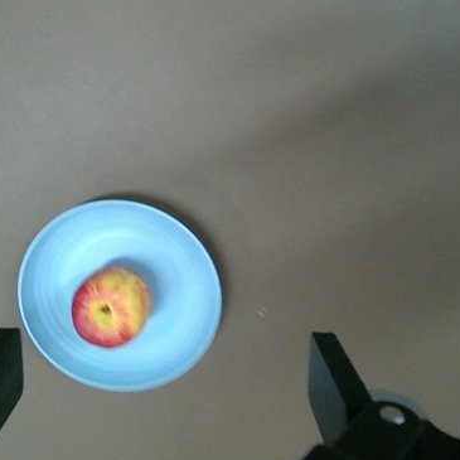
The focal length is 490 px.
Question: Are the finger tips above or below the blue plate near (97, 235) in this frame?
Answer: below

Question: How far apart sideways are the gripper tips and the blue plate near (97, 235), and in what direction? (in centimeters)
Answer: left: 9.0

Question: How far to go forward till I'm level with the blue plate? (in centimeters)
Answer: 32.0

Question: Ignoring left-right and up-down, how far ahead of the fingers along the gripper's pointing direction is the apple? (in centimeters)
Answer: 26.8

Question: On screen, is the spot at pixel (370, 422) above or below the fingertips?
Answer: below

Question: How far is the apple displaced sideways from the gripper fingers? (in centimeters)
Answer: left: 6.8

